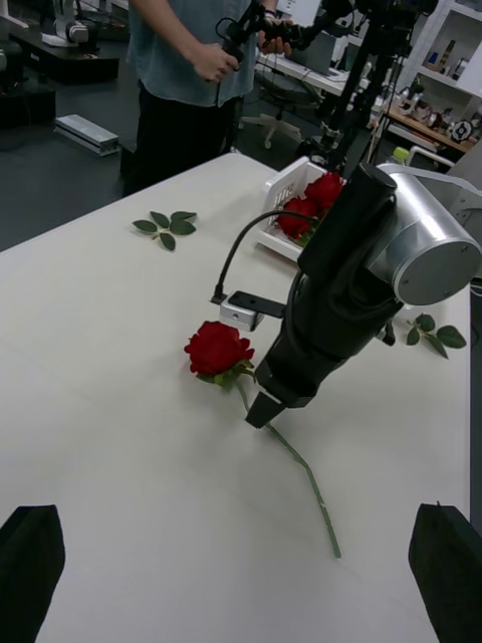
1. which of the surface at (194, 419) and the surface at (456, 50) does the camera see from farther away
the surface at (456, 50)
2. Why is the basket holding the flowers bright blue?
The basket is actually white, not blue.
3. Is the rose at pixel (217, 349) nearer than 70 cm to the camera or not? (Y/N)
Y
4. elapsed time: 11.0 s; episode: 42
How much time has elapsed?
11.0 s
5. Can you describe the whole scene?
A black and silver robot arm reaches over a white table where a red flower with a long green stem is lying. Some green leaves are on the table, and a white basket behind the arm holds more red flowers. In the background, a person stands holding a black device in a room with shelves and other equipment.
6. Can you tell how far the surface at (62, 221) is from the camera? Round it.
around 191 cm
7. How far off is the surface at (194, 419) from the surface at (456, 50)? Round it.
around 412 cm
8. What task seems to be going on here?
A robot arm seems to be picking up or placing a red rose on the table.
